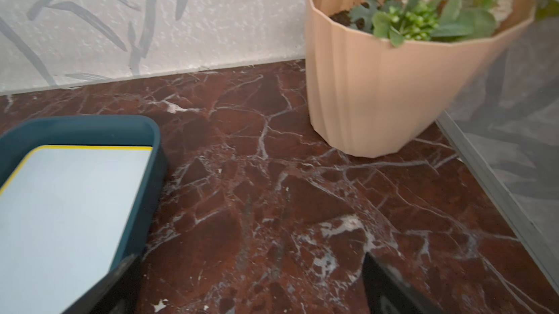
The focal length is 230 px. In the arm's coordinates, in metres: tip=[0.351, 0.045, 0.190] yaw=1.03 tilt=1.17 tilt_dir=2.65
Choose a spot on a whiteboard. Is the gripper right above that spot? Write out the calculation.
Whiteboard: at (35, 251)
Going straight down, the gripper lands at: (271, 312)
Gap right in the picture ≈ -0.275 m
Gap up in the picture ≈ 0.052 m
Picture right, in the arm's axes = (cos(yaw), sin(yaw)) = (cos(1.03), sin(1.03)) = (0.515, 0.857)
Picture up, in the arm's axes = (-sin(yaw), cos(yaw)) = (-0.857, 0.515)
Move = gap right × picture right + gap up × picture up = -0.275 × (0.515, 0.857) + 0.052 × (-0.857, 0.515) = (-0.186, -0.209) m
Goal = tip + move = (0.351, 0.045) + (-0.186, -0.209) = (0.165, -0.164) m
Distance to move = √((-0.186)² + (-0.209)²) = 0.280 m
Lined up (within 0.02 m)? 0.280 ≥ 0.02, so no
